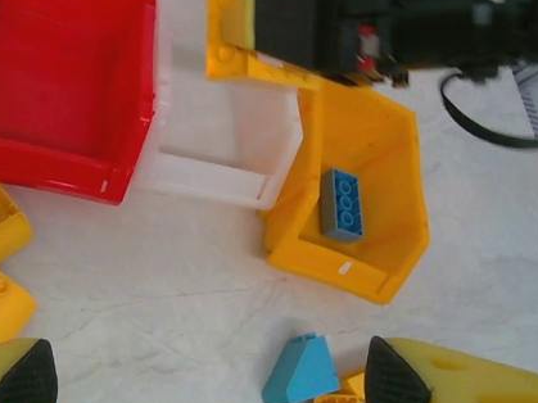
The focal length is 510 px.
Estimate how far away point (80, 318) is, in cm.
33.0
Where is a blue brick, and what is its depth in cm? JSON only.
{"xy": [343, 205], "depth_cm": 45.3}
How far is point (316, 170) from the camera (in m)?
0.383
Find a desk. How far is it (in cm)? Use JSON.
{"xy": [189, 289], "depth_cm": 37.7}
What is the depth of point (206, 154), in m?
0.437
